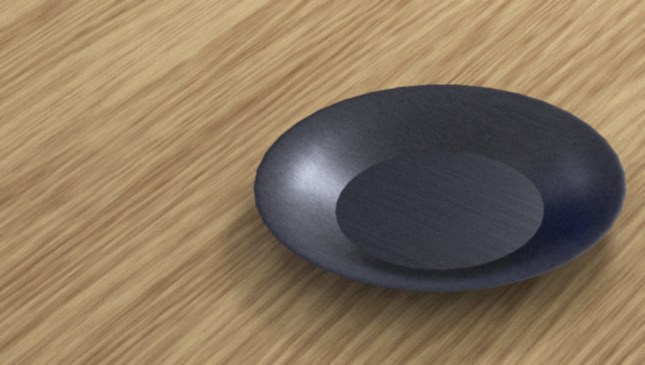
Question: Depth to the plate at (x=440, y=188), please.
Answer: Close to 98.5 centimeters.

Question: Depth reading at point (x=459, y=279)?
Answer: That's 90.8 centimeters.

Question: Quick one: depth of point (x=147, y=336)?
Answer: Around 90.5 centimeters.

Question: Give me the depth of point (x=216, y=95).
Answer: 107.2 centimeters.

